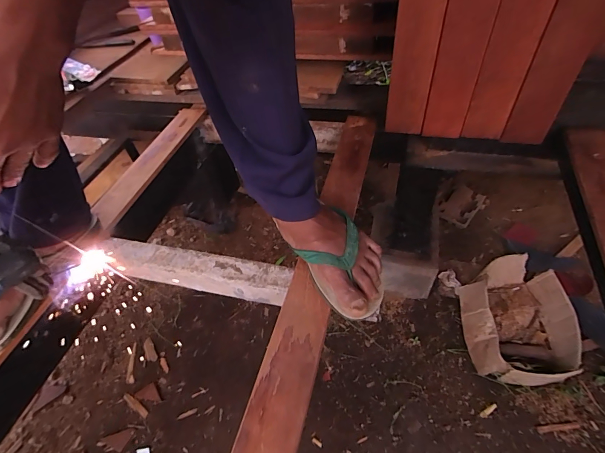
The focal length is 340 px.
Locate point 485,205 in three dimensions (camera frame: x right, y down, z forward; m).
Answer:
(0.750, -0.087, 1.380)

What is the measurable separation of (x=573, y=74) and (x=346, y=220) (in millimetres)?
376

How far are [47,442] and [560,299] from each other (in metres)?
1.552

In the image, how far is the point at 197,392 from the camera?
3.496ft

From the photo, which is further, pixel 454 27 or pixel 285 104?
pixel 454 27

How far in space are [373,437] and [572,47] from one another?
38.08 inches

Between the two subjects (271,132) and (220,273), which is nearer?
(271,132)

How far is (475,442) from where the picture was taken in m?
0.899

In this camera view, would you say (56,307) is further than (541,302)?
No

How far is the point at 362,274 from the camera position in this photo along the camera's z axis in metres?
0.433

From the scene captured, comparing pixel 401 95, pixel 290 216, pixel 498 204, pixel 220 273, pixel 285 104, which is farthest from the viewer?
pixel 498 204

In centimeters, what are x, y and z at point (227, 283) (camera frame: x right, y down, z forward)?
(-11.3, 8.6, 50.3)

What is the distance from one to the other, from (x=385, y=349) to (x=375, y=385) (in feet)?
0.407

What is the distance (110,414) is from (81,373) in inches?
7.25

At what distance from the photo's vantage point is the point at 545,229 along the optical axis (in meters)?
1.301

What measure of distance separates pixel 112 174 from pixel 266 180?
2.586 ft

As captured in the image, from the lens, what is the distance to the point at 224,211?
155.2 cm

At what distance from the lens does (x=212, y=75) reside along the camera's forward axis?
0.390 metres

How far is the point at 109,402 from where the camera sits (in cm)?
104.5

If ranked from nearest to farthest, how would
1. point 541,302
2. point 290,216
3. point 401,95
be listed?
point 290,216
point 401,95
point 541,302

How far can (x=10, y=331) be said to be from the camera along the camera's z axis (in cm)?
44.8

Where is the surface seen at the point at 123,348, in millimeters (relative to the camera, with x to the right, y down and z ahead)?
(-617, 419, 1156)

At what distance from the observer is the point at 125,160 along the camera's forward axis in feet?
3.409
